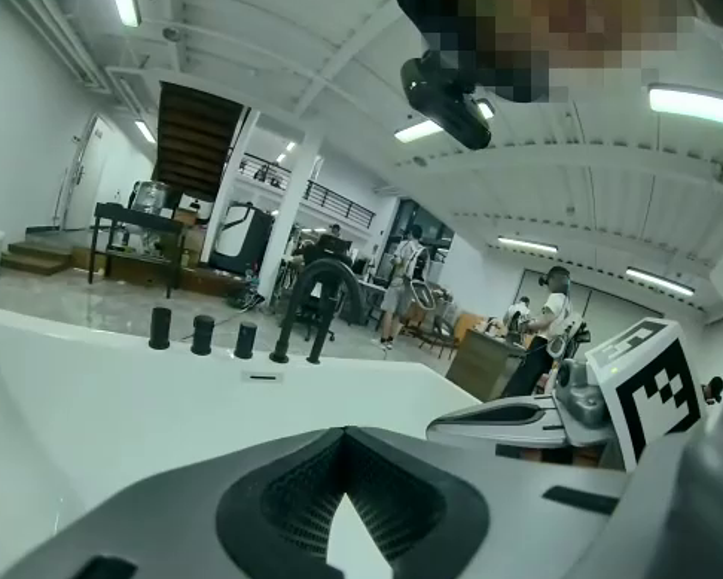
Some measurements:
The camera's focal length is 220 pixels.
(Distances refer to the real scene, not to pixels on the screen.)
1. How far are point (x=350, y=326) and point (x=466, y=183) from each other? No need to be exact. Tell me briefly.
The distance separating point (x=350, y=326) and point (x=466, y=183) is roughly 3.0 m.
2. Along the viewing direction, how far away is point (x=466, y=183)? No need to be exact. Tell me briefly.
Point (x=466, y=183) lies at roughly 3.5 m from the camera.
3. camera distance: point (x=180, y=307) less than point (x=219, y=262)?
Yes
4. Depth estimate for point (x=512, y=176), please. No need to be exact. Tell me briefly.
Point (x=512, y=176) appears at a camera distance of 2.7 m.
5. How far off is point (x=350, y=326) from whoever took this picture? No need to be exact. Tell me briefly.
The depth of point (x=350, y=326) is 3.6 m.
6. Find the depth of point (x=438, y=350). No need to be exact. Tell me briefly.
The distance between the lens and point (x=438, y=350) is 4.4 m.
